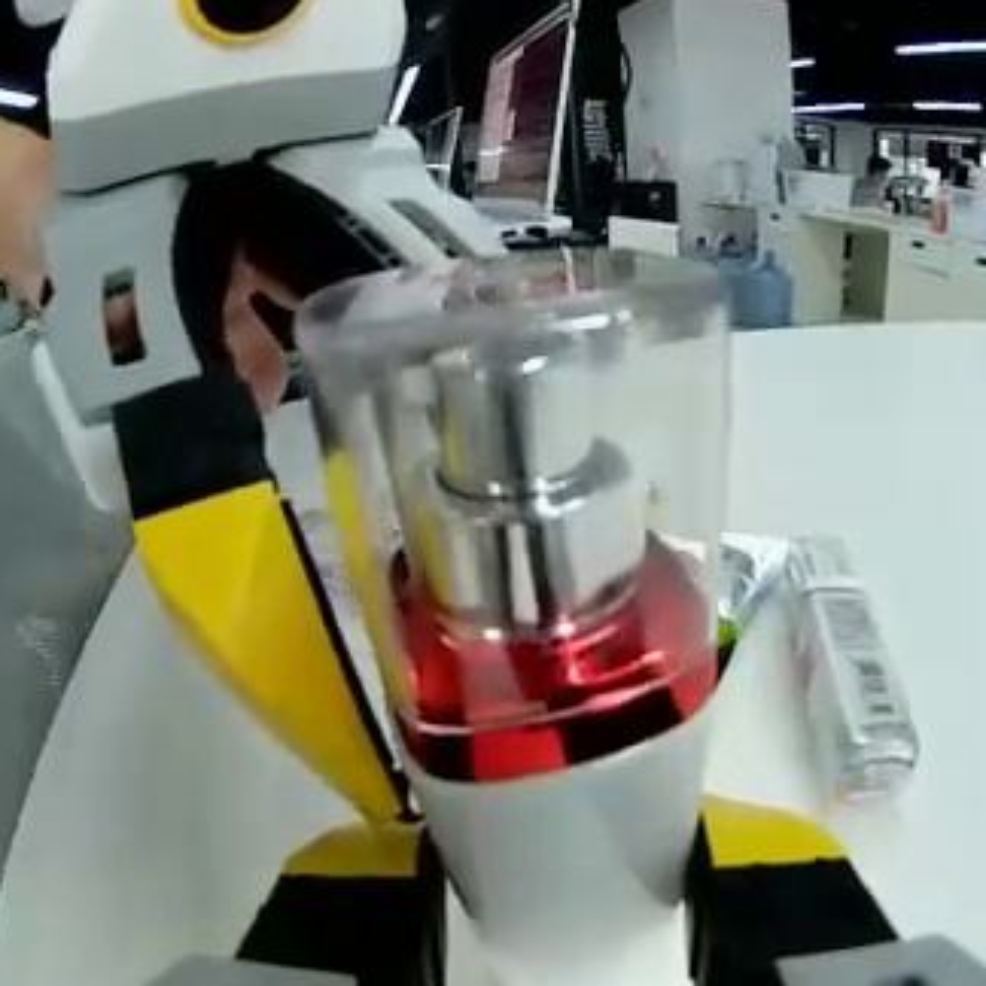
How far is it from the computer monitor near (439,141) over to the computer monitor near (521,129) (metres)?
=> roughly 0.98 m
